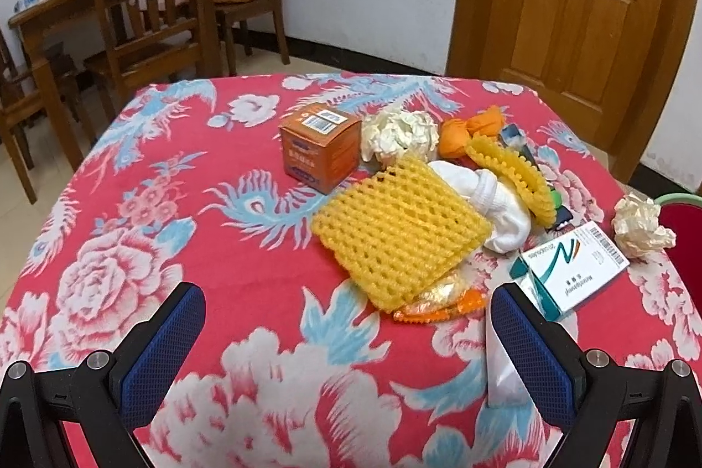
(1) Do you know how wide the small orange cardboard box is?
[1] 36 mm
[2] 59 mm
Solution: [2] 59 mm
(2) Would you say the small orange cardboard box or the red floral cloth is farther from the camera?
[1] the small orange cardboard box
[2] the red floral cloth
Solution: [1] the small orange cardboard box
